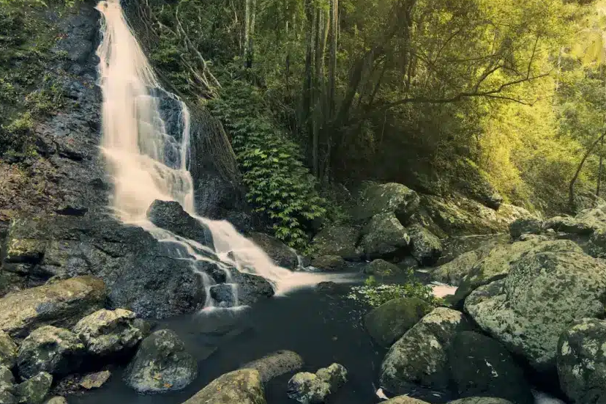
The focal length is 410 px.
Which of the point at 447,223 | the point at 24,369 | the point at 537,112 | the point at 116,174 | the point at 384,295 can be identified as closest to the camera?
the point at 24,369

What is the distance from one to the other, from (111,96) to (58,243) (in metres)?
5.43

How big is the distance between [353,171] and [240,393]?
11.6 m

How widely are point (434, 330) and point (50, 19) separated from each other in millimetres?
14936

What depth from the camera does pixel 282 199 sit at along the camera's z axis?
11698 mm

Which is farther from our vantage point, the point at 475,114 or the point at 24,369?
the point at 475,114

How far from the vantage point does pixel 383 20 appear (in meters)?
12.3

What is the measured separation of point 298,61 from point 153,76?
16.1 ft

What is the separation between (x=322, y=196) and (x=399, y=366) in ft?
26.9

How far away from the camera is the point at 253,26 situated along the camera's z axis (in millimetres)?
14792

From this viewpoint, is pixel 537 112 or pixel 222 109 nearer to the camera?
pixel 222 109

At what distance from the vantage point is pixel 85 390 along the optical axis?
16.0 ft

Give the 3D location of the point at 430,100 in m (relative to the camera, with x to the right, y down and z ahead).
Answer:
(3.67, -2.92, 12.06)

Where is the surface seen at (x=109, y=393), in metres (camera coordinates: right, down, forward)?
(-2.30, 2.27, 4.88)

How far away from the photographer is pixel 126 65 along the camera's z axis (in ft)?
43.3

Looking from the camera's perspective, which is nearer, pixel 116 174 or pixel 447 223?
pixel 116 174

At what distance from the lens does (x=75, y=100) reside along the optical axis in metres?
10.7

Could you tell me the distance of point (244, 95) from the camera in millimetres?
13456

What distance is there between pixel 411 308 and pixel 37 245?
670cm

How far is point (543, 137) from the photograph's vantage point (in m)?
21.1

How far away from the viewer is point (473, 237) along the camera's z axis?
43.5ft

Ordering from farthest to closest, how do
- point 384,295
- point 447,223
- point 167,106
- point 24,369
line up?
point 447,223
point 167,106
point 384,295
point 24,369

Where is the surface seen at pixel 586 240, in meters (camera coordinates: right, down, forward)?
(5.83, 0.78, 8.82)
